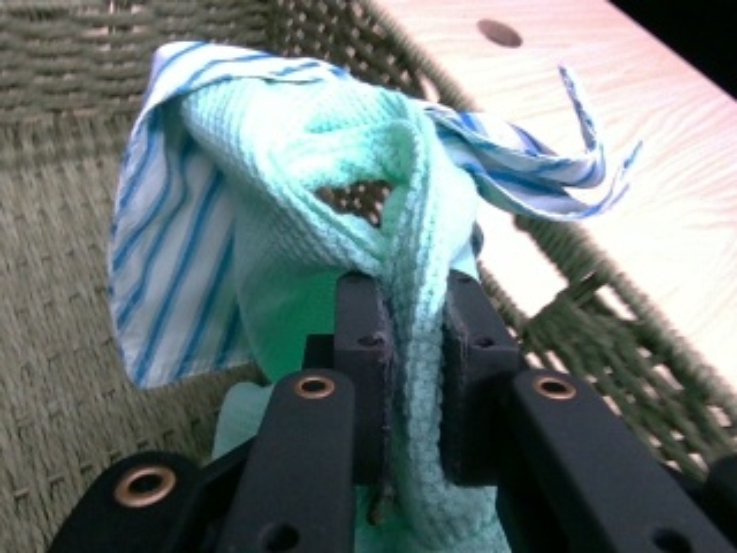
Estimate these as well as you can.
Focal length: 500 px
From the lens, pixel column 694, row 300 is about 35 cm away.
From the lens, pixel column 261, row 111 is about 11 cm away.
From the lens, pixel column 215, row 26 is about 28 cm away.
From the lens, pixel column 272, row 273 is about 12 cm away.
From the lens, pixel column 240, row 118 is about 11 cm away.
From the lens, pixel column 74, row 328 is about 21 cm away.
